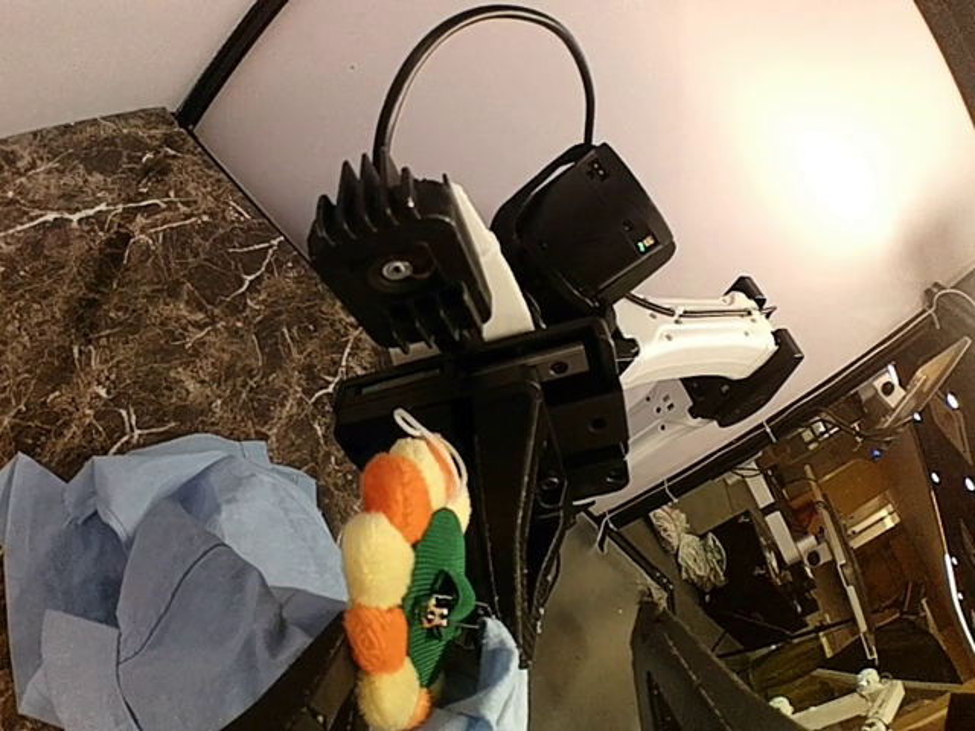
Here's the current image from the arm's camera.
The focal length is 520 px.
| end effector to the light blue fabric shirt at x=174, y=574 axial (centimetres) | 12.1 |
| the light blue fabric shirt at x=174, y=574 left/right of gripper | left |
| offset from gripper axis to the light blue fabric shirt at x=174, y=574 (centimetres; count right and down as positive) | -18.7, 13.5 |
